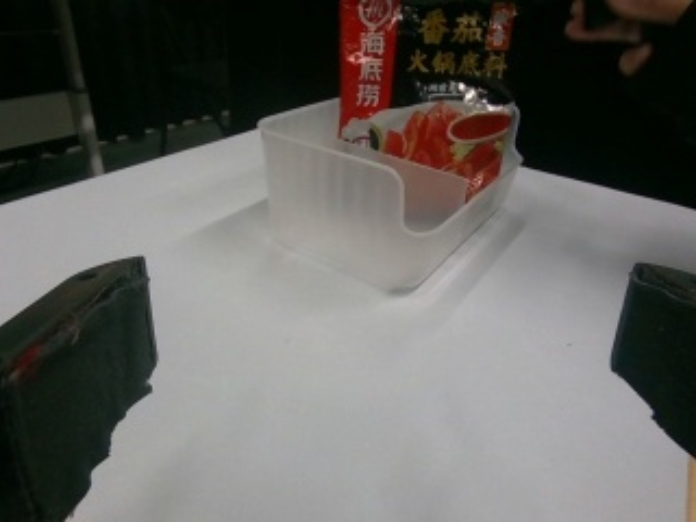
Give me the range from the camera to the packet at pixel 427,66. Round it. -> Looks like 15 in.
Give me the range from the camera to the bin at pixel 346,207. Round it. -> Looks like 12 in.
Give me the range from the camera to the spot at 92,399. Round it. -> Looks like 3 in.
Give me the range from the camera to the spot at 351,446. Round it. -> Looks like 9 in.
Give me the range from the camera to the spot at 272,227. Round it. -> Looks like 15 in.
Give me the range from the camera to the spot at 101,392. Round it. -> Looks like 3 in.
